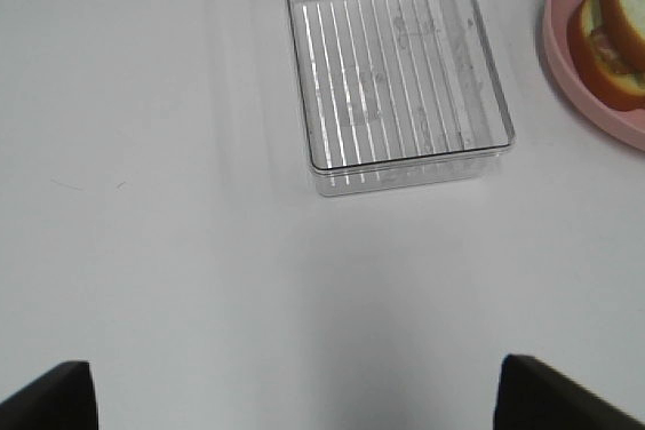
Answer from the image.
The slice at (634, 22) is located 39 cm from the end effector's fingertips.
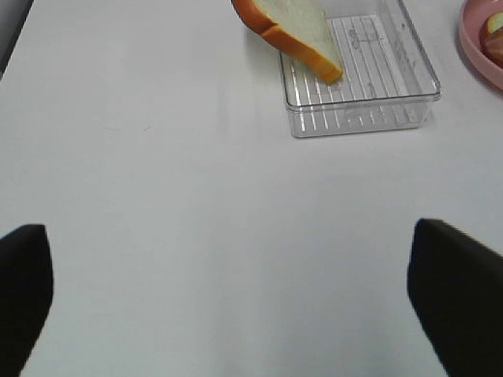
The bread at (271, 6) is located 36 cm from the end effector's fingertips.
